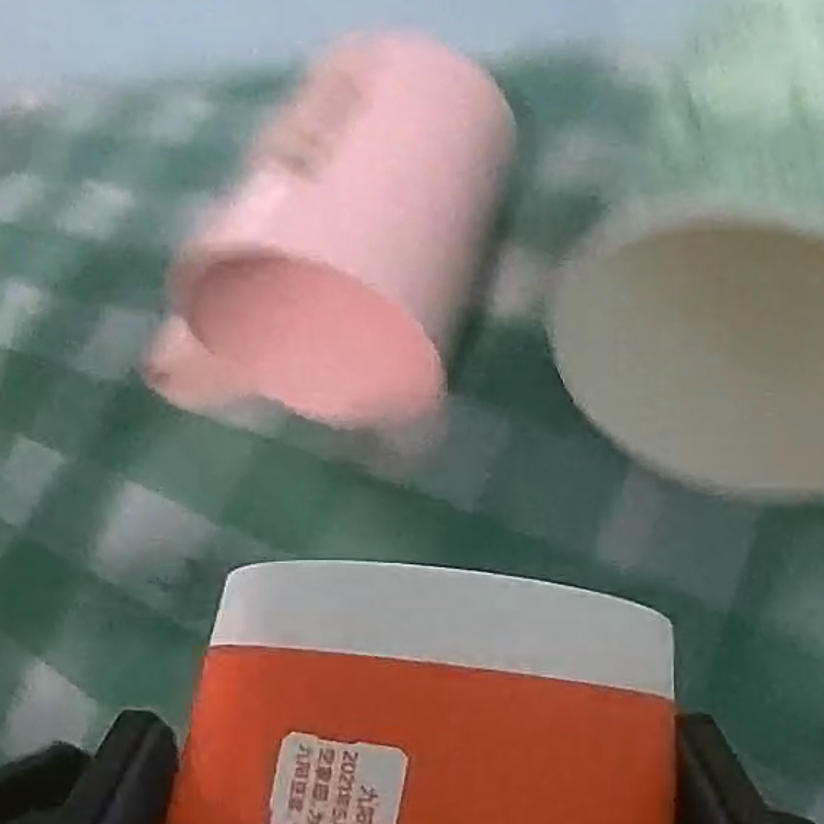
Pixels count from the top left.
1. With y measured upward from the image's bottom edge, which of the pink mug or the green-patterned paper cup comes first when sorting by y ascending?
The green-patterned paper cup
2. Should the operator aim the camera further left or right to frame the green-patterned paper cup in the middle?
Right
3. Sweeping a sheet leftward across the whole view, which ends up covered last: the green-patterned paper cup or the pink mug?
The pink mug
